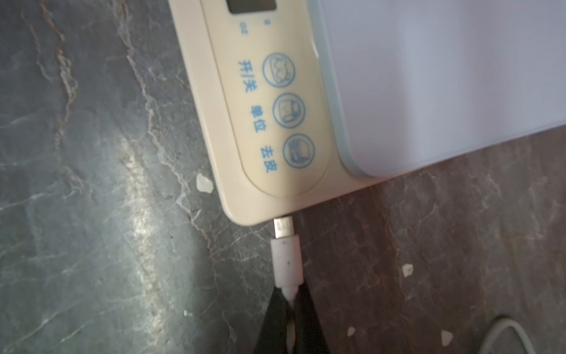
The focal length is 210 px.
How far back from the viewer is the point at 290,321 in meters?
0.081

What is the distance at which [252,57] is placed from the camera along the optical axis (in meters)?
0.078

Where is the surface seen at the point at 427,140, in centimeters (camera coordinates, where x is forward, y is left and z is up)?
(8.4, -5.8, 1.4)

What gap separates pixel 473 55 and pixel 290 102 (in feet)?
0.265

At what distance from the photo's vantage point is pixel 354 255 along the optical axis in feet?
0.358

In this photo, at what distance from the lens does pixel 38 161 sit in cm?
8.0

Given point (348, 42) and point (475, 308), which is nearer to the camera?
point (348, 42)

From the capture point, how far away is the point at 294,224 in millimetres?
102

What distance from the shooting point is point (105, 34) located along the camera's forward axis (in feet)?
0.276

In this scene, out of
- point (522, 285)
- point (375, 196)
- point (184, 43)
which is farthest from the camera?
point (522, 285)

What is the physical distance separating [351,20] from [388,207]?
0.279 ft

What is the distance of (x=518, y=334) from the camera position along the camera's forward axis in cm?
13.4

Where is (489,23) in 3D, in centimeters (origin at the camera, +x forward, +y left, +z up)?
(8.9, -8.9, 6.2)

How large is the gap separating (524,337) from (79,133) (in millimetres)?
267

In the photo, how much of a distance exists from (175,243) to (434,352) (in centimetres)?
15.4

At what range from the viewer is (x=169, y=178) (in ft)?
0.295

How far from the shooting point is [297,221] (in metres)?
0.102

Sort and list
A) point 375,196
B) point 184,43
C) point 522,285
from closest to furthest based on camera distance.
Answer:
point 184,43, point 375,196, point 522,285

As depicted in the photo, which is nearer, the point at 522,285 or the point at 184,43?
the point at 184,43

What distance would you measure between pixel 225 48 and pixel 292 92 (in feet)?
0.094

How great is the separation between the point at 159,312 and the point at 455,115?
146mm

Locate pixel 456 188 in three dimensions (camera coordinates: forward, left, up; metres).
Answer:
(0.123, -0.103, -0.006)
